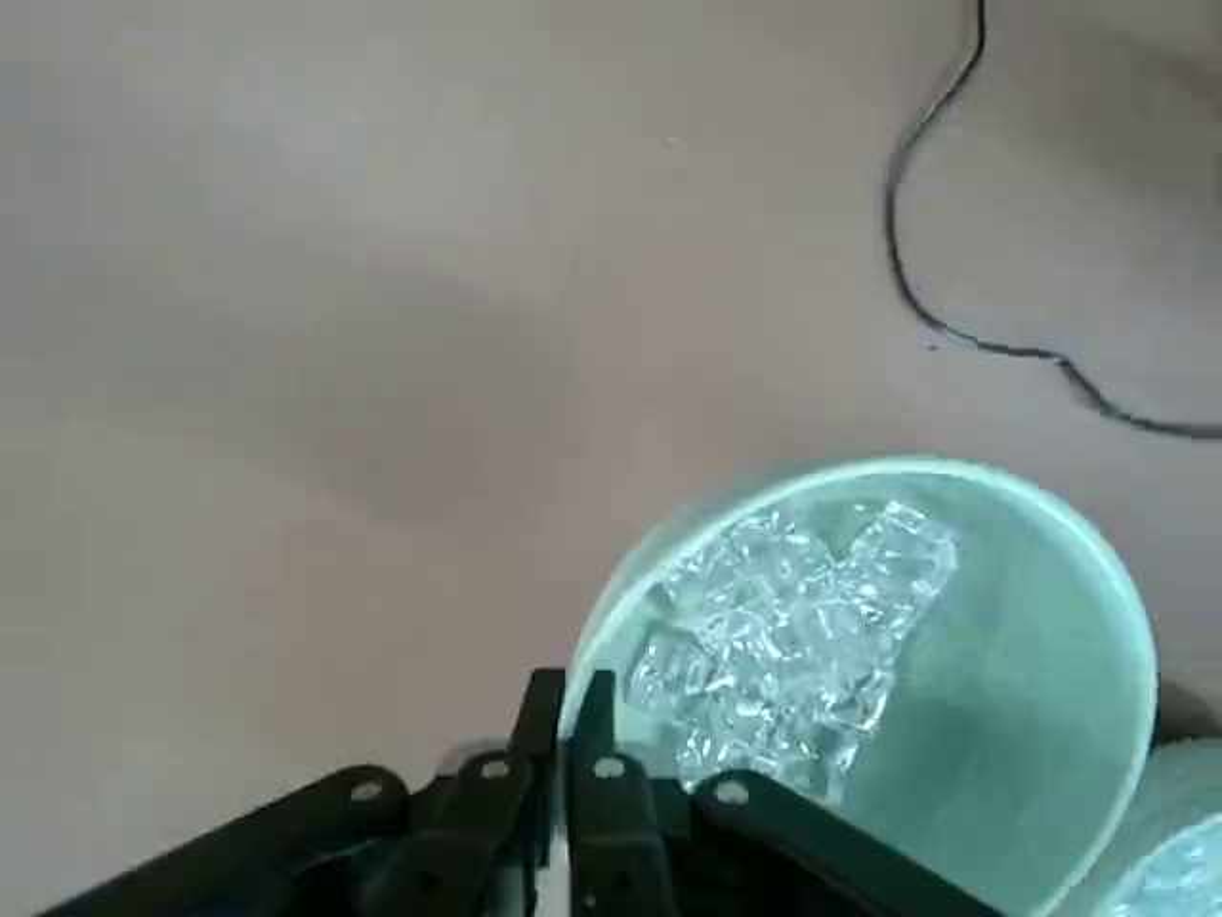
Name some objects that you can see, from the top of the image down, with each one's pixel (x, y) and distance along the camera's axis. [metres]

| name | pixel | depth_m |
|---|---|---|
| clear ice cube | [904, 560] | 0.162 |
| clear ice cube | [722, 633] | 0.172 |
| clear ice cube | [787, 646] | 0.173 |
| clear ice cube | [671, 675] | 0.175 |
| clear ice cube | [858, 705] | 0.176 |
| clear ice cube | [745, 717] | 0.178 |
| clear ice cube | [701, 755] | 0.181 |
| clear ice cube | [816, 757] | 0.179 |

